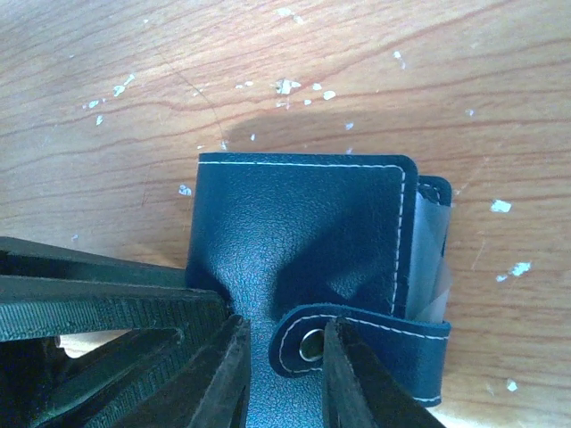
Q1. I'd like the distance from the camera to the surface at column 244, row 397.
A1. Maybe 8.9 centimetres.

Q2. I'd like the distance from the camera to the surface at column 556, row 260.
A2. Maybe 9.2 centimetres.

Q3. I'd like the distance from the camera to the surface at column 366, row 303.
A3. Maybe 9.2 centimetres.

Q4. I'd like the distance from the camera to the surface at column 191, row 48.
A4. Maybe 14.0 centimetres.

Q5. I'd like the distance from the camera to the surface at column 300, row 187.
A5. Maybe 9.9 centimetres.

